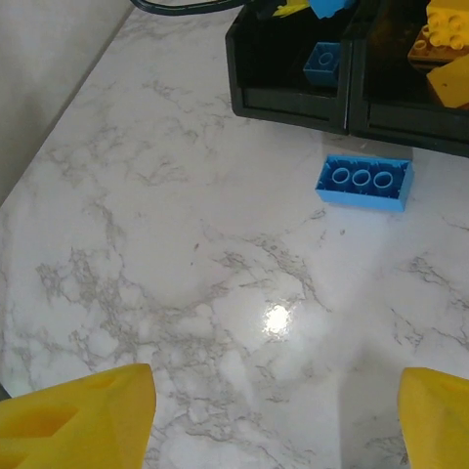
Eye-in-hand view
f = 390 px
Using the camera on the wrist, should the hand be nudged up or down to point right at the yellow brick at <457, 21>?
up

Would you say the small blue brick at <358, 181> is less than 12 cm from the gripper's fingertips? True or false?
false

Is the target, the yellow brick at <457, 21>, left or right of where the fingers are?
right

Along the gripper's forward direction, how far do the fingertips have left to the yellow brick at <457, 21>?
22.6 cm

